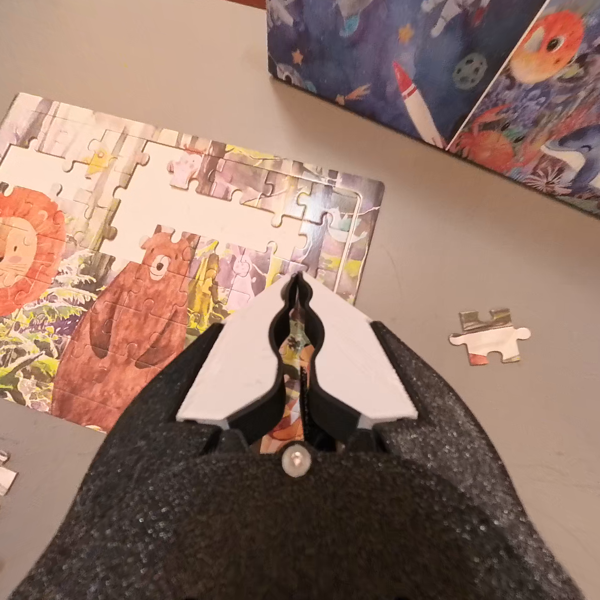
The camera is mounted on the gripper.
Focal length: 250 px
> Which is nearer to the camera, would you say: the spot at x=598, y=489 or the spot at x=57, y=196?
the spot at x=598, y=489
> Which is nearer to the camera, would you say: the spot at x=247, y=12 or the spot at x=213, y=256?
the spot at x=213, y=256
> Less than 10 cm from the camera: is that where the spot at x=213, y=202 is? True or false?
false
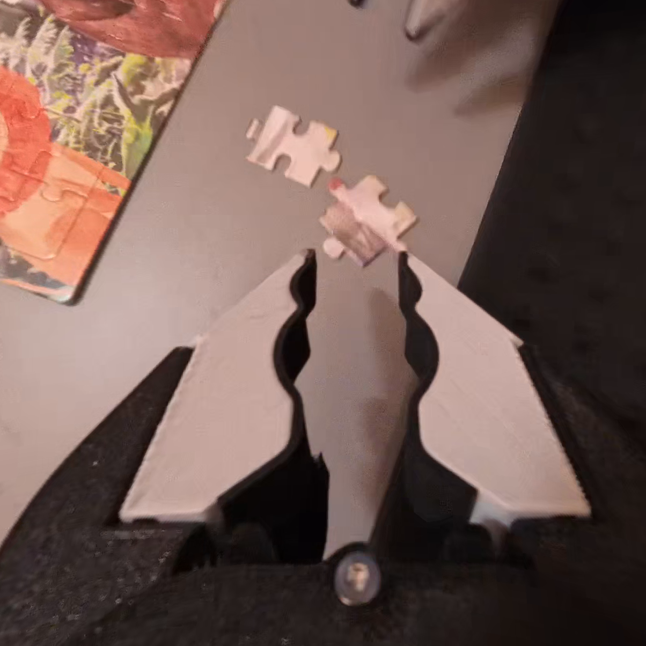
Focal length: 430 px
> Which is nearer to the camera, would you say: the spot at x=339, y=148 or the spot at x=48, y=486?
the spot at x=48, y=486
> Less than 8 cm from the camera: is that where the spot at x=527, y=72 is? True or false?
false
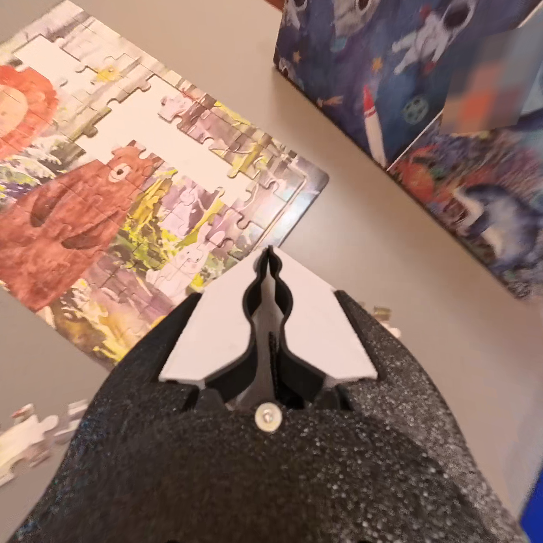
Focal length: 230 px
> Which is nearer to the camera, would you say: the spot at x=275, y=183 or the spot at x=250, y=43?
the spot at x=275, y=183
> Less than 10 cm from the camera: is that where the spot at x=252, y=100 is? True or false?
false
